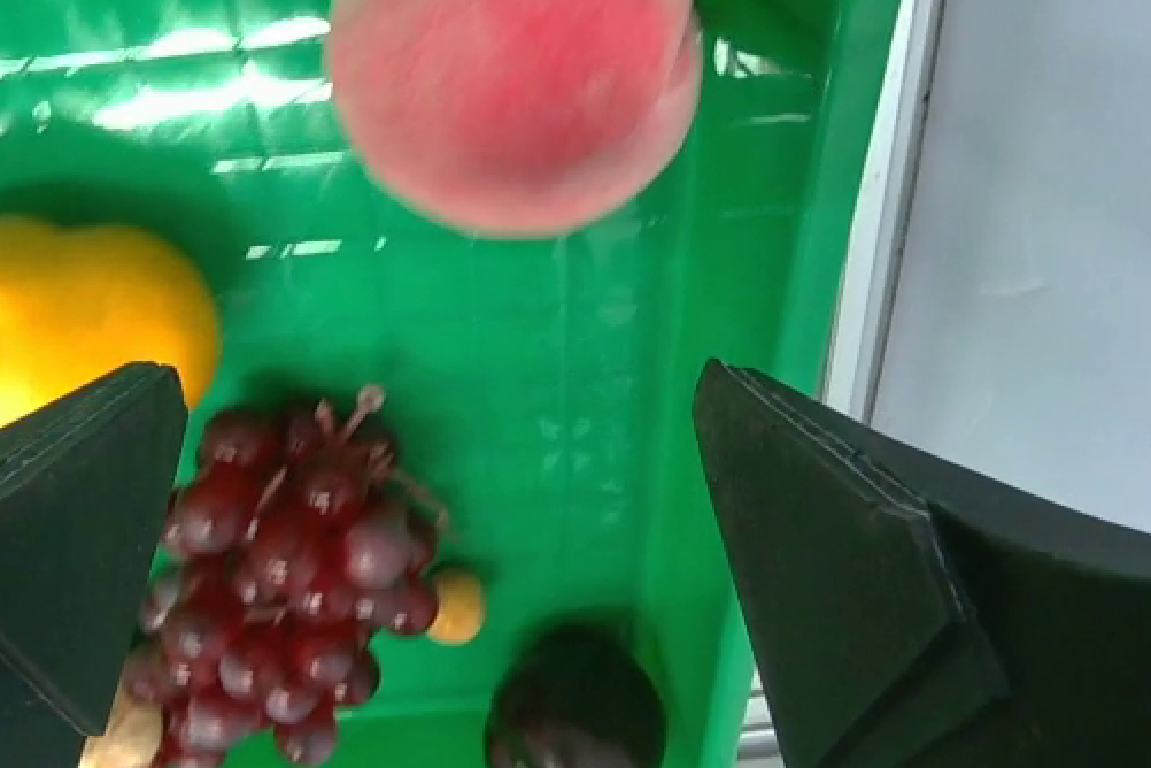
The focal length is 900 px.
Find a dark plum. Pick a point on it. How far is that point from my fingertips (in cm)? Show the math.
Where the fingertips would meet: at (428, 384), depth: about 14.9 cm
Dark plum: at (575, 718), depth: about 30.6 cm
Forward = object depth - fingertip depth = 30.6 - 14.9 = 15.7 cm
Right of the fingertips: about 4.7 cm
Down from the fingertips: about 13.3 cm
Total distance = sqrt(forward^2 + right^2 + down^2) = sqrt(15.7^2 + 4.7^2 + 13.3^2) = 21.1 cm
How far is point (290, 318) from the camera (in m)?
0.25
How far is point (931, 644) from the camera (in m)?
0.08
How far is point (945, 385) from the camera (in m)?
0.28
